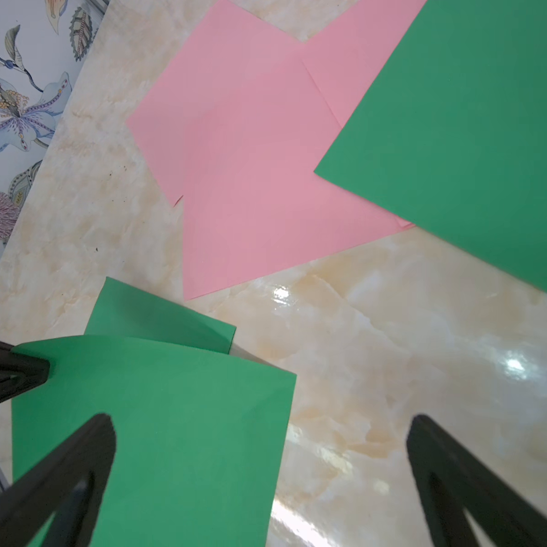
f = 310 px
Question: What side-to-side motion aligns the claw with the top green sheet located at (x=129, y=312)? Round it.
Answer: Roughly 13 centimeters left.

Question: If I want the fingers aimed exactly at the pink paper located at (x=266, y=217), how do I shift them without going forward? Round it.
Answer: Needs 0 centimeters right and 1 centimeter up to point at the pink paper located at (x=266, y=217).

Question: Move the end effector until it points at the green paper located at (x=524, y=133) — how far in each direction, sideways and vertical? Round it.
Answer: Go 14 centimeters right and 7 centimeters up.

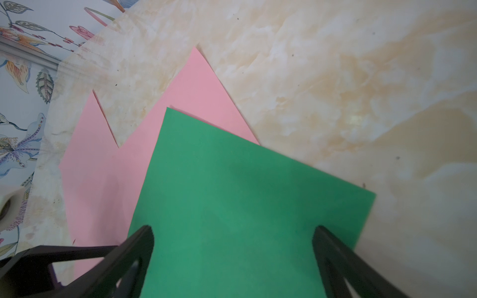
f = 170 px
Question: What side-to-side motion aligns the claw with the pink paper located at (x=108, y=191)? Round it.
Answer: Roughly 18 centimeters left.

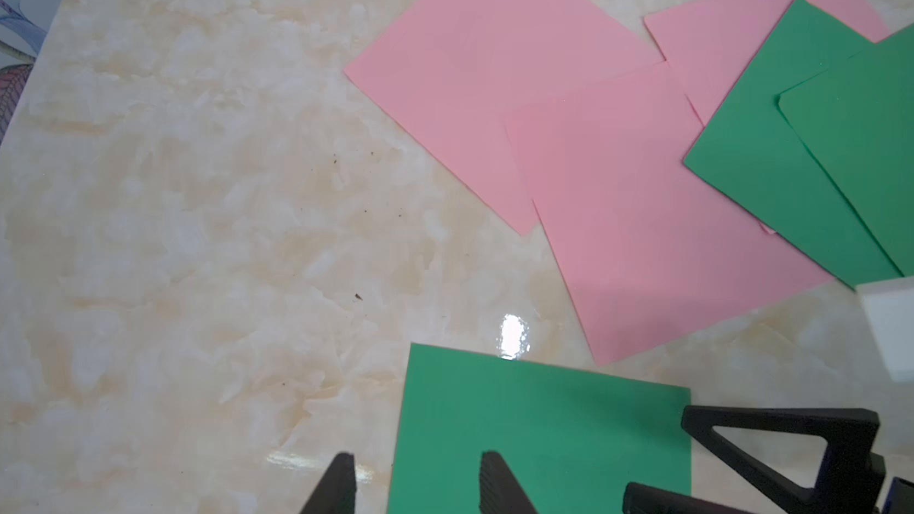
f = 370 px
Question: What side-to-side motion aligns the claw with the large pink sheet located at (x=711, y=33)? Round it.
Answer: Roughly 24 centimeters right.

